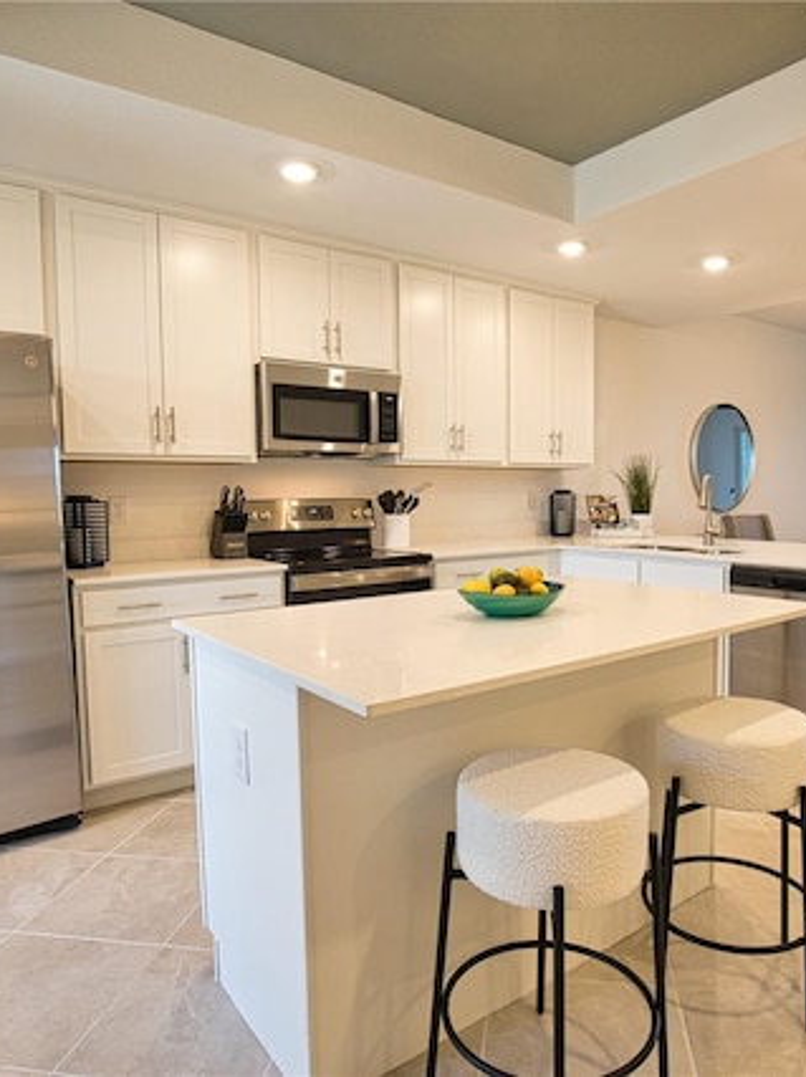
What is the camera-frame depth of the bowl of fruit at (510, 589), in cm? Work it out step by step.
Edge pixels: (458, 593), (563, 588)
Actual size across the view: about 26.8 cm
Apparent size = sqrt((563 - 458)^2 + (593 - 588)^2) = 105 px
Focal length: about 730 px
Distance from the camera = focal length * actual size / apparent size = 730 * 26.8 / 105 = 186.3 cm
